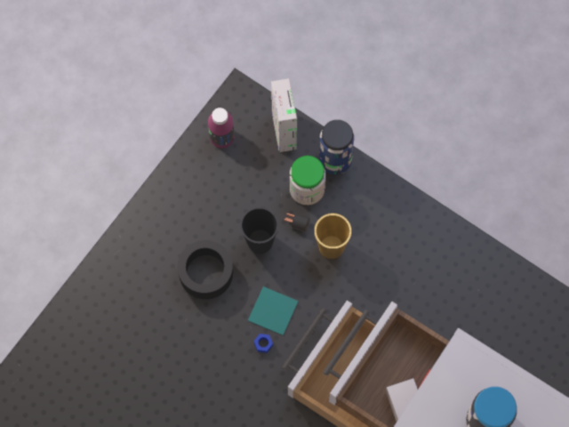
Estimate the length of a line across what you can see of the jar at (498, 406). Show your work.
True size ≈ 7.6 cm
Edges: (470, 406), (516, 406)
Size in the image = 516 − 470 = 46 px
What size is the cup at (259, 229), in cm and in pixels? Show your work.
True size ≈ 9.3 cm
Edges: (259, 207), (259, 253)
Size in the image = 253 − 207 = 46 px
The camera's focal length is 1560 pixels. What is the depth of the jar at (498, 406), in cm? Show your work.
Depth = focal length × true size / size in the image = 1560 × 7.6 / 46 = 257.7 cm
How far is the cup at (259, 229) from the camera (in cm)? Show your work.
Depth = focal length × true size / size in the image = 1560 × 9.3 / 46 = 315.4 cm
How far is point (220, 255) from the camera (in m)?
3.07
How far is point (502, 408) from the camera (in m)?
2.63
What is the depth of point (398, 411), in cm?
279.1
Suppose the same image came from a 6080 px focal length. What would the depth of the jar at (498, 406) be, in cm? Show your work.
Depth = focal length × true size / size in the image = 6080 × 7.6 / 46 = 1004.5 cm
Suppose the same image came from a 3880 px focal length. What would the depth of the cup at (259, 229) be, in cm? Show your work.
Depth = focal length × true size / size in the image = 3880 × 9.3 / 46 = 784.4 cm
